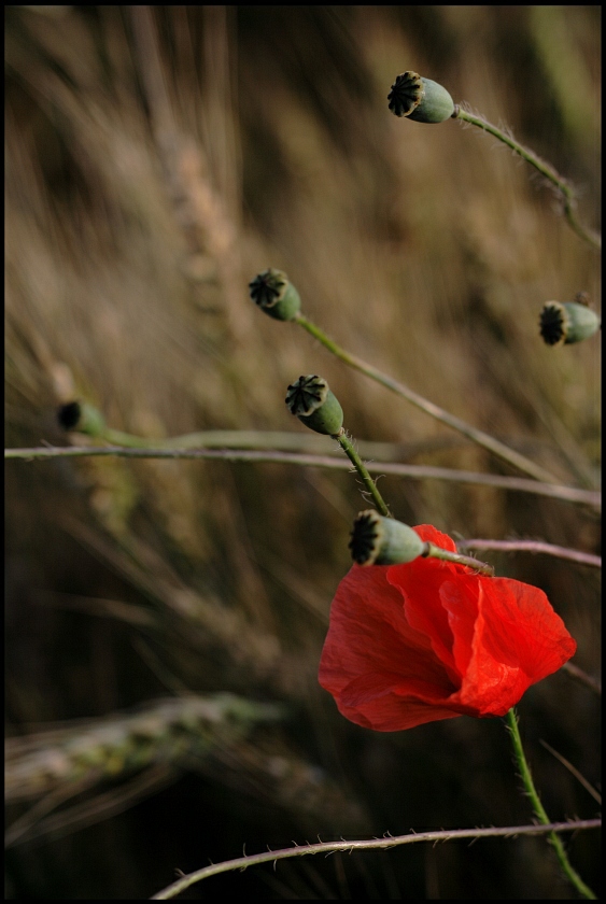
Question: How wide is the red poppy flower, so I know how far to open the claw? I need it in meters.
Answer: Around 0.056 m, I'd say.

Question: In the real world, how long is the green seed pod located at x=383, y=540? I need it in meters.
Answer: close to 0.015 m

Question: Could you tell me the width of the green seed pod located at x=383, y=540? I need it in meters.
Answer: Around 0.010 m, I'd say.

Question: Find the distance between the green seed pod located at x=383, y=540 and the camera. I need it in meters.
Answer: The camera is 0.220 m from the green seed pod located at x=383, y=540.

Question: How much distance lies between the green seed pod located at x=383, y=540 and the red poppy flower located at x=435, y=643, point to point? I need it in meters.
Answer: They're about 0.037 m apart.

